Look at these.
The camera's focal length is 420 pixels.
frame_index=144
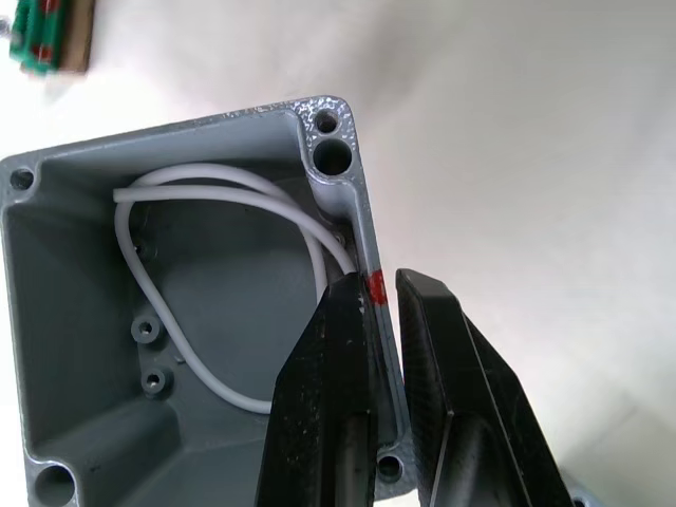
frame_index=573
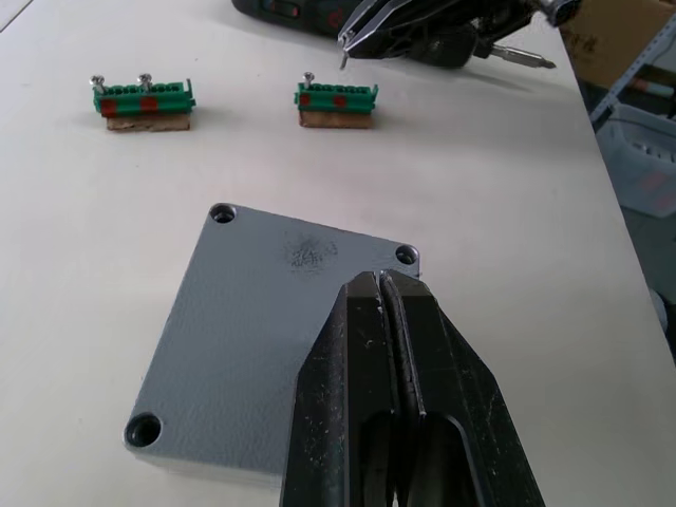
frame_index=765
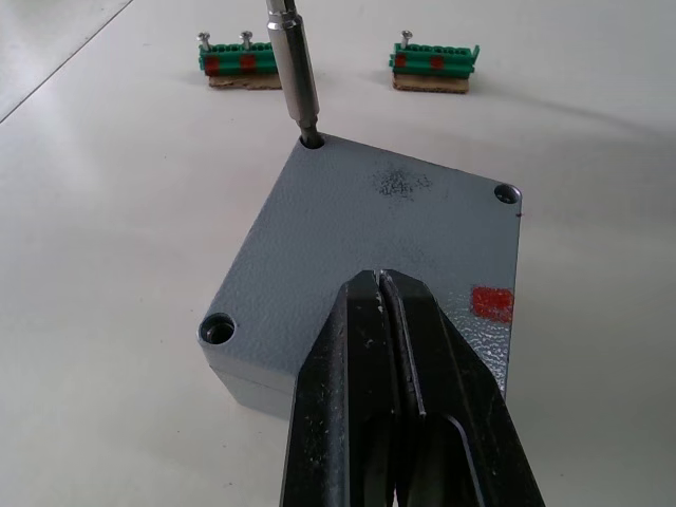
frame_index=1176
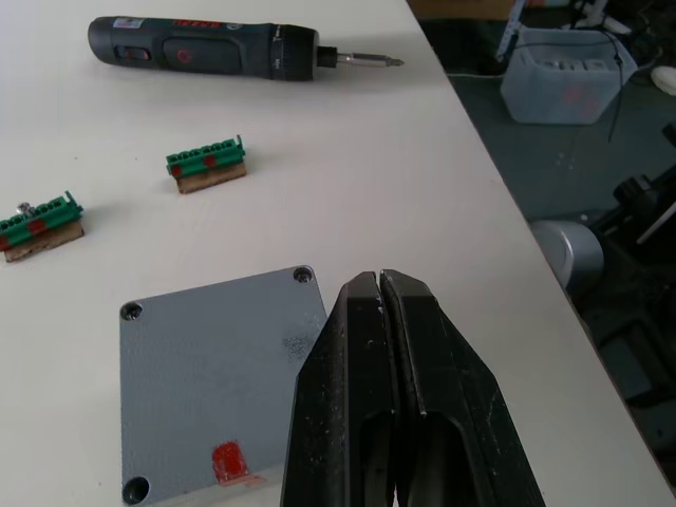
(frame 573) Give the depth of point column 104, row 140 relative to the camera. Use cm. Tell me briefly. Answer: About 21.4 cm.
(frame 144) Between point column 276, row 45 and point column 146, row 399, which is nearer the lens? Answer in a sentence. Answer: Pretty sure it's point column 146, row 399.
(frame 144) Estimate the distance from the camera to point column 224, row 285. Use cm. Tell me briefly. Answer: 11.8 cm.
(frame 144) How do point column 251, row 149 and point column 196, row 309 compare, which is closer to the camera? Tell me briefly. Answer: point column 251, row 149
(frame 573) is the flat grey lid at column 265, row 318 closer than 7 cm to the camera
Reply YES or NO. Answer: NO
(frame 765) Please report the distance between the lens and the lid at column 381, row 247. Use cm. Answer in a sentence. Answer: It's about 11.6 cm away.
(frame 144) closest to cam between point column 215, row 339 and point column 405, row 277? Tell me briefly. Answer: Point column 405, row 277.
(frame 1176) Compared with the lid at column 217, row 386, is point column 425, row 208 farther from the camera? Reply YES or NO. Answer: YES
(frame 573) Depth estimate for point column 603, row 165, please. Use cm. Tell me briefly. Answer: Maybe 27.9 cm.
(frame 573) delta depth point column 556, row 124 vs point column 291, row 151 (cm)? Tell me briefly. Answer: 5.9 cm behind.
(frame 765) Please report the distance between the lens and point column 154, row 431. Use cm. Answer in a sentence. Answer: It's about 13.4 cm away.
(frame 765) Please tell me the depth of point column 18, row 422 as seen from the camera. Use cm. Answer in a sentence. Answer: It's 13.3 cm away.
